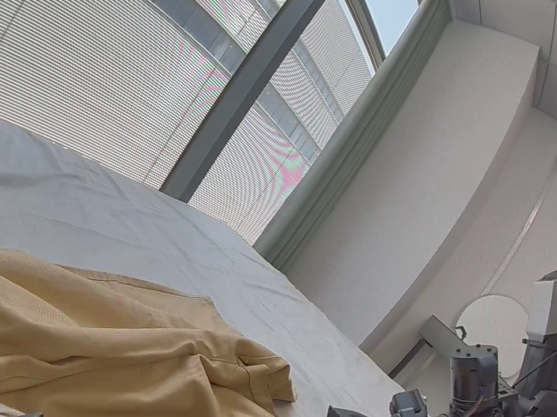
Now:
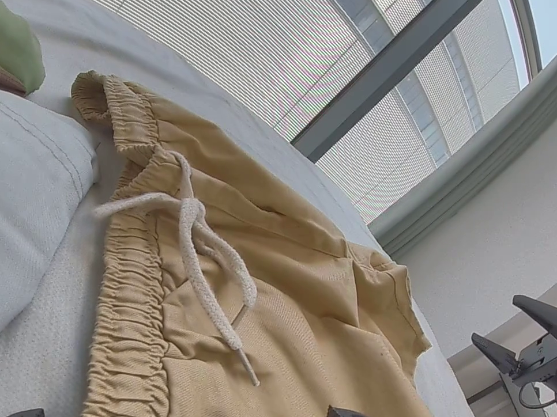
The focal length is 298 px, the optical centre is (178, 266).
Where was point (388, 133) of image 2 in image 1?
[258, 146]
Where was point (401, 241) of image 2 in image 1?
[295, 242]
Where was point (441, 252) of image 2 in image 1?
[335, 240]
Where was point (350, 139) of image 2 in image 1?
[221, 163]
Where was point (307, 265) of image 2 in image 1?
[137, 390]
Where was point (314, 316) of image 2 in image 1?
out of view
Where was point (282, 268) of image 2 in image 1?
[108, 403]
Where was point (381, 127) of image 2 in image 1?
[248, 145]
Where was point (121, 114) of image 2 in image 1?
out of view
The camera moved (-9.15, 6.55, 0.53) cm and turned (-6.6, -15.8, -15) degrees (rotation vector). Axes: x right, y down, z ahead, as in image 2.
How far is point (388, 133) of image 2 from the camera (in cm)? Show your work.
Same point in image 1: (258, 146)
Lens distortion: too large to triangulate
Estimated depth ≈ 122.6 cm
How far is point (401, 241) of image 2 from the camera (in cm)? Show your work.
Same point in image 1: (295, 242)
Lens distortion: too large to triangulate
Estimated depth ≈ 165.8 cm
